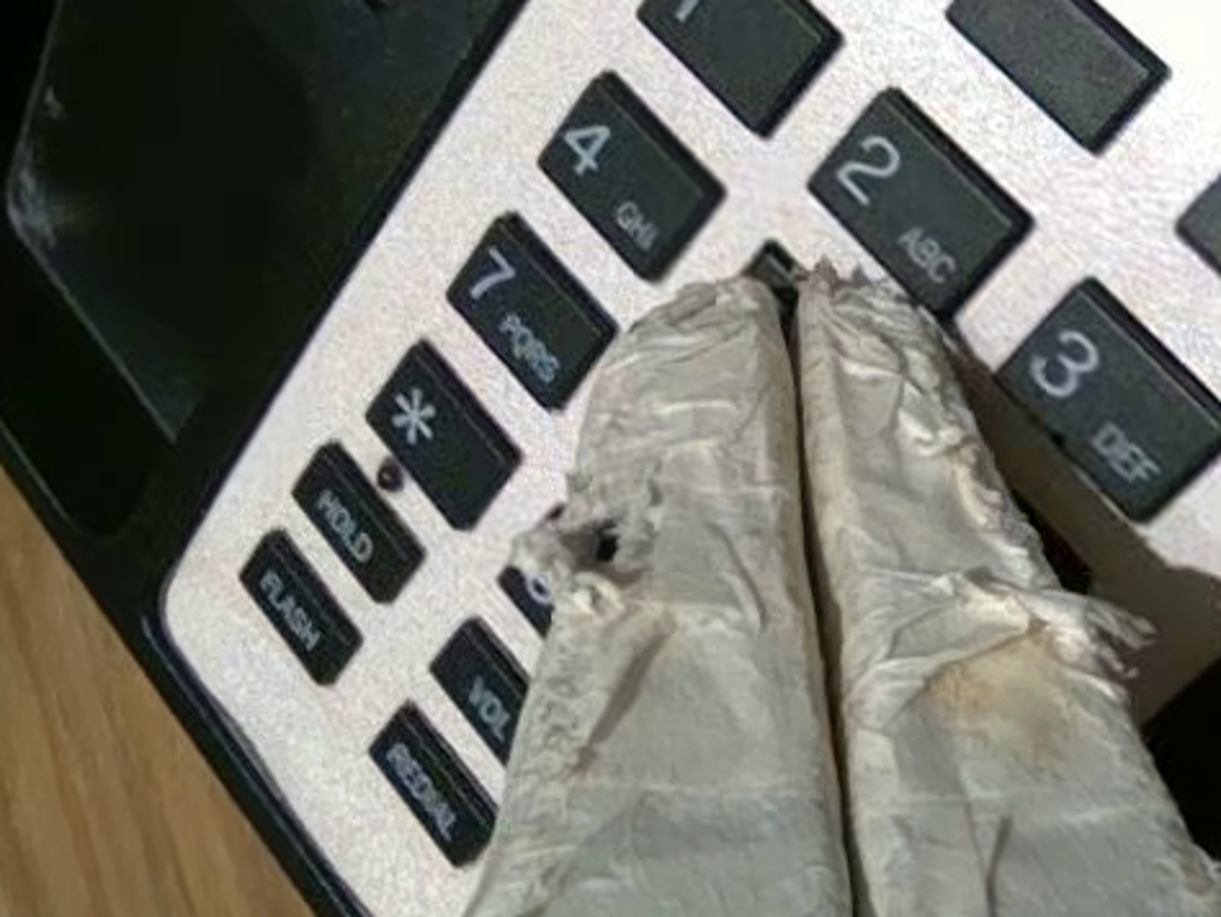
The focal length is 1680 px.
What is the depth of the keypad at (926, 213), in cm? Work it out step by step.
Real size ≈ 1.4 cm
Opposite edges: (845, 134), (986, 271)
Apparent size = √((986 - 845)² + (271 - 134)²) = 197 px
Distance from the camera = focal length × real size / apparent size = 1680 × 1.4 / 197 = 11.9 cm
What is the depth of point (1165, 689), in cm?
11.4
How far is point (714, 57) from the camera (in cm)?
12.6
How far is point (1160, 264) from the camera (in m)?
0.111
